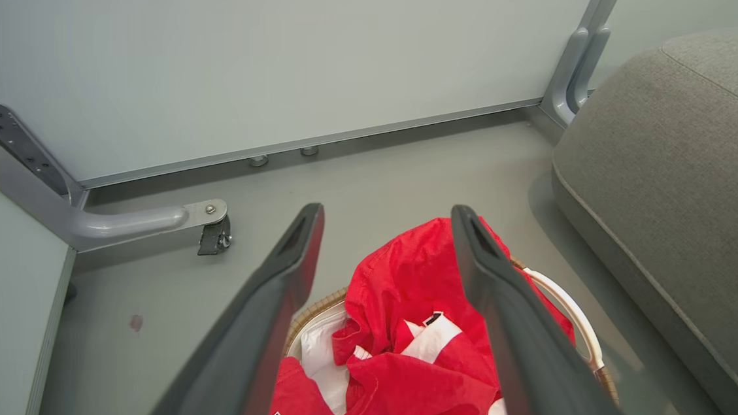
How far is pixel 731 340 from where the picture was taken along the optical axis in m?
0.32

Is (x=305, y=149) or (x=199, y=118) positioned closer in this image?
(x=199, y=118)

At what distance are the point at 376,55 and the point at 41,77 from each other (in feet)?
1.50

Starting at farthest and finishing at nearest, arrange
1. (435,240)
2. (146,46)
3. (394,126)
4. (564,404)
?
(394,126), (146,46), (435,240), (564,404)

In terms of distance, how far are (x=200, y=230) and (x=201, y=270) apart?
3.06 inches

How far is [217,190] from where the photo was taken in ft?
2.03

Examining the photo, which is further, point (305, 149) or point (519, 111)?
point (519, 111)

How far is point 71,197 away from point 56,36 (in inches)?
9.95

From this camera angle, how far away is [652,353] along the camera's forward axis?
44.4cm

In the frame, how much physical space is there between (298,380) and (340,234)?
0.968 feet

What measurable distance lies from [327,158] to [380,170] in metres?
0.12

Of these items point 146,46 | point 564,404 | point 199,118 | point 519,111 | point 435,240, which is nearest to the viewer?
point 564,404

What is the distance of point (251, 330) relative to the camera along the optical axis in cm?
6.6

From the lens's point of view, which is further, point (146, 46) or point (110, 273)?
point (110, 273)

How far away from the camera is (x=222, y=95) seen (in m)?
0.49

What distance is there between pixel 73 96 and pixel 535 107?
935 millimetres

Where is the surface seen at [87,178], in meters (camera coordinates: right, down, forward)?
(-0.459, -0.048, 0.519)

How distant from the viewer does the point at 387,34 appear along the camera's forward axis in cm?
49.4

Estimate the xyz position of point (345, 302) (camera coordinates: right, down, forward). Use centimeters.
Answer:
(-2.3, 9.6, 32.9)

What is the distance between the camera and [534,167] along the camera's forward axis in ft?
2.22

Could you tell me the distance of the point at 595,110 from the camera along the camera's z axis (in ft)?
1.41

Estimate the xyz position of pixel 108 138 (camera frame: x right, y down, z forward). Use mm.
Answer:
(-392, -105, 479)

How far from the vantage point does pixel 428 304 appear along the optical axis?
380 mm
